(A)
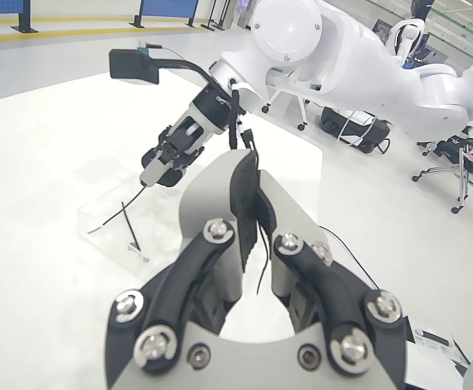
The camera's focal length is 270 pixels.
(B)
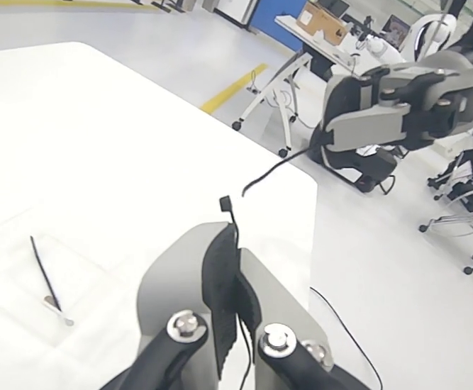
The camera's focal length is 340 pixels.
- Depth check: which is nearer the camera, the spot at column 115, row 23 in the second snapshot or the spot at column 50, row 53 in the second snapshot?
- The spot at column 50, row 53 in the second snapshot
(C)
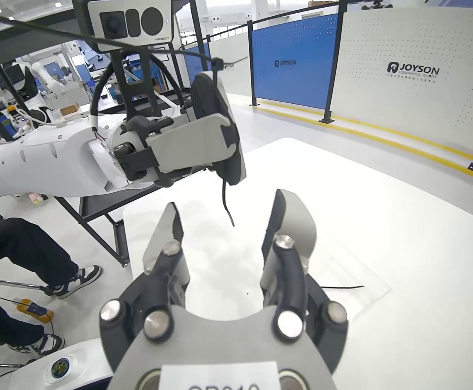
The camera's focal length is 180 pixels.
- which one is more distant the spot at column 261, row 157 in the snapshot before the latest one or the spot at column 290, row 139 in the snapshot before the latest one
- The spot at column 290, row 139 in the snapshot before the latest one
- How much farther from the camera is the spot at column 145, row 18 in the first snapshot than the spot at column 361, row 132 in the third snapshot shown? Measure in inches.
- 59 in
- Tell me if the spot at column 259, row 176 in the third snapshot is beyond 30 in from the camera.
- No
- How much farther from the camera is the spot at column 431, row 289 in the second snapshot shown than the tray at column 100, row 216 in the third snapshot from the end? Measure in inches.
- 66 in
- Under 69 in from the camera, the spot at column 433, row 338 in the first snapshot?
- Yes
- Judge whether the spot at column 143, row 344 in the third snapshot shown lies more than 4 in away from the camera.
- No
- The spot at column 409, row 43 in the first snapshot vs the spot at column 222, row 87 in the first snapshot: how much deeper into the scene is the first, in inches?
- Approx. 56 in
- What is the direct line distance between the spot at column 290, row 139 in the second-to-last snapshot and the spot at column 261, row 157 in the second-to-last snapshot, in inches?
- Approx. 82 in
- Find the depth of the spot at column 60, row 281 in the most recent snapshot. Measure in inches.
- Approx. 32 in
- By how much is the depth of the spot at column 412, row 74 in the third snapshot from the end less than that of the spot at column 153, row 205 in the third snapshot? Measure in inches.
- 6 in
